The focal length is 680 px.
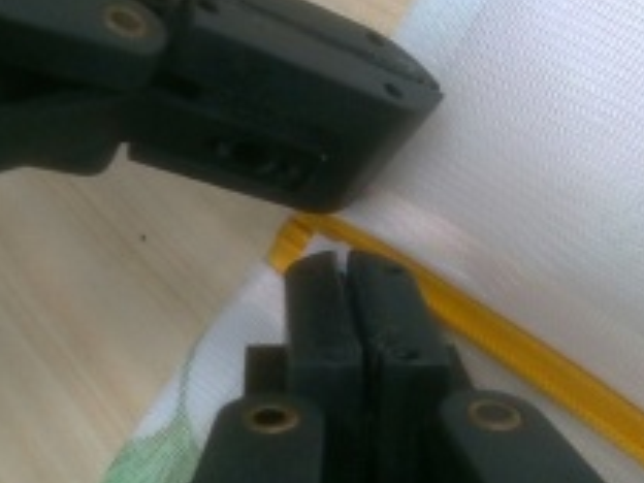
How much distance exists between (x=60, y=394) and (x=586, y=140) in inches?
4.56

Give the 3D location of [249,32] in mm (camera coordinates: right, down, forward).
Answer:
(-8, -22, 70)

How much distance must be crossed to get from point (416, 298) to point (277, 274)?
0.112 feet

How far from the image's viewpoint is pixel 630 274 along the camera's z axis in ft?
0.32

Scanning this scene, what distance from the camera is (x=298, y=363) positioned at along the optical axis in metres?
0.08

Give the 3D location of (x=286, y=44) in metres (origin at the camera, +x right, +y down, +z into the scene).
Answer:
(-0.004, -0.021, 0.073)

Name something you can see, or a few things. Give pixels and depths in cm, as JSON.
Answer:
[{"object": "orange zipper", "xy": [555, 379], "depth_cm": 10.1}]

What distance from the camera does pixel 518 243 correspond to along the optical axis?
0.10 m

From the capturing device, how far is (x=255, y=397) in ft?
0.27

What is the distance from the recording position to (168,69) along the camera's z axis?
0.07 m

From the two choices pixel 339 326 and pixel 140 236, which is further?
pixel 140 236

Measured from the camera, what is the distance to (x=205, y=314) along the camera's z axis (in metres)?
0.13

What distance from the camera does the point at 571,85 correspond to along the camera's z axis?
4.08 inches

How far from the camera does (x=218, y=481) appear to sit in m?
0.07

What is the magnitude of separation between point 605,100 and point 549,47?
0.040 ft

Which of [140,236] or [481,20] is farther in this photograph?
[140,236]

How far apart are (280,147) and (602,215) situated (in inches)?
1.94

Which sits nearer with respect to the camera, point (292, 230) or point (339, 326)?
point (339, 326)
